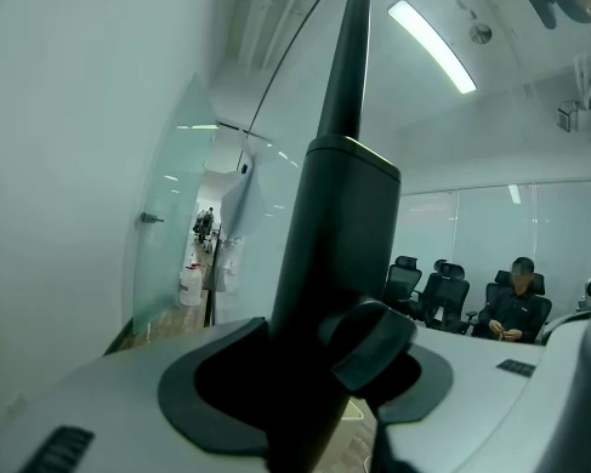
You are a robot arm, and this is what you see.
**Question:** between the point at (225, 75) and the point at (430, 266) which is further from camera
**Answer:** the point at (430, 266)

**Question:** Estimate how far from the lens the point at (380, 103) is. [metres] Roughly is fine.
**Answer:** 2.5 m

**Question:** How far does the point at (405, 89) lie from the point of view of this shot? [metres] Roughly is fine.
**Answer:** 2.0 m

